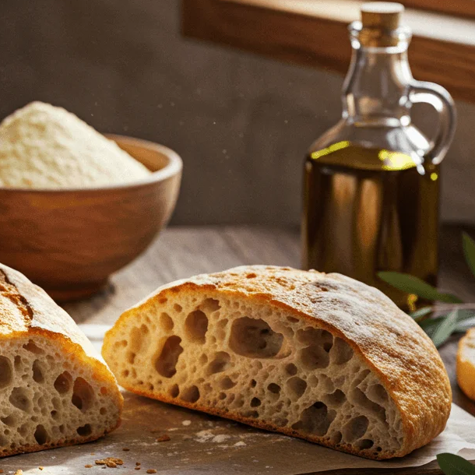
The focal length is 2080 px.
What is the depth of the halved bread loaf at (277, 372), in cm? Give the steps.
Opposite edges: (117, 318), (451, 408)
Real span ≈ 18.3 cm
Apparent span = √((451 − 117)² + (408 − 318)²) = 346 px
Distance from the camera = focal length × real span / apparent span = 2080 × 18.3 / 346 = 110.0 cm
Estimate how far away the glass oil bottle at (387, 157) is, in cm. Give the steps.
Opposite edges: (399, 3), (364, 283)
Real span ≈ 17.4 cm
Apparent span = √((399 − 364)² + (283 − 3)²) = 282 px
Distance from the camera = focal length × real span / apparent span = 2080 × 17.4 / 282 = 128.3 cm
